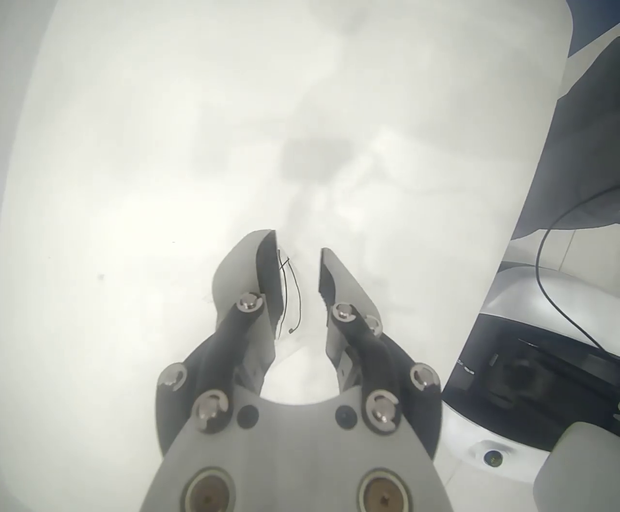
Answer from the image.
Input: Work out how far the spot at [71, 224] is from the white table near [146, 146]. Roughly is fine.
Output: About 142 mm.
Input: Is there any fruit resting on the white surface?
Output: No, there is none.
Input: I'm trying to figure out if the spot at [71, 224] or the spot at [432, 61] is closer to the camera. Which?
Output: The spot at [432, 61].
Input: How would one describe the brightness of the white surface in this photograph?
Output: Very bright and somewhat washed out.
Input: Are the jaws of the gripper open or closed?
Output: The jaws of the gripper are open.
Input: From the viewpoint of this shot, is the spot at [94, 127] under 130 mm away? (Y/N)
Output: N.
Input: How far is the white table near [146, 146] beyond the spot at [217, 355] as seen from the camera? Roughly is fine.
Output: About 186 mm.
